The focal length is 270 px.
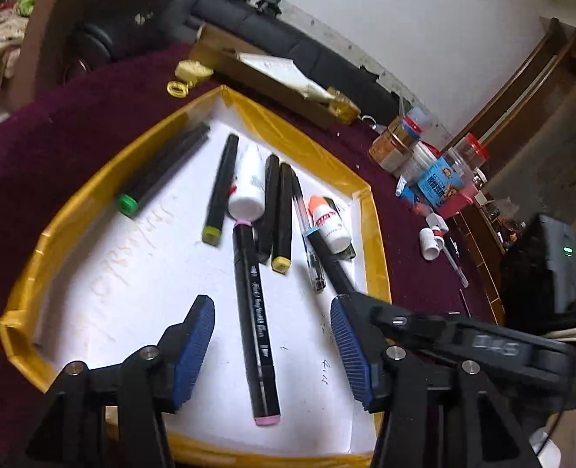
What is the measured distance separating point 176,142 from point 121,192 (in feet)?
0.266

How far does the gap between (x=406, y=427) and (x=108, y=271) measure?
0.157 meters

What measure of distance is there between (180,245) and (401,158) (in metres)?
0.533

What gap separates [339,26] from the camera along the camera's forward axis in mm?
1300

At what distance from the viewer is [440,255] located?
1.659ft

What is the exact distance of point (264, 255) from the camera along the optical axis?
0.657 ft

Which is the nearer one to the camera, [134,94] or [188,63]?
[134,94]

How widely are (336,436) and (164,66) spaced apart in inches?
18.34

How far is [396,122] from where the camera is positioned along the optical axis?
0.542m

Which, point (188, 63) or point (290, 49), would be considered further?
point (290, 49)

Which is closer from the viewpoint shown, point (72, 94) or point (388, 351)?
point (388, 351)

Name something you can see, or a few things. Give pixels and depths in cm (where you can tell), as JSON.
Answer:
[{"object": "yellow-rimmed white tray", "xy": [372, 225], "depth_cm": 28.8}, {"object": "clear pen", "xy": [307, 233]}, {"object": "blue tub", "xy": [438, 181], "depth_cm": 57.7}, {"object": "pink-capped black marker", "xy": [253, 307], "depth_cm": 16.0}]

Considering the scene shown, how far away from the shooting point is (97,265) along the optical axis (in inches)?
4.93

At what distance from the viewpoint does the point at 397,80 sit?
4.941 ft

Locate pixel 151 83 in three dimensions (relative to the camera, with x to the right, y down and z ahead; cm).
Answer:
(-16.6, -18.6, 26.1)

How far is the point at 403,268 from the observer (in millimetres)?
357

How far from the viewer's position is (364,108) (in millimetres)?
1492

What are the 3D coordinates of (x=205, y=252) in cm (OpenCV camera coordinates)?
(-5.6, 1.3, 17.9)
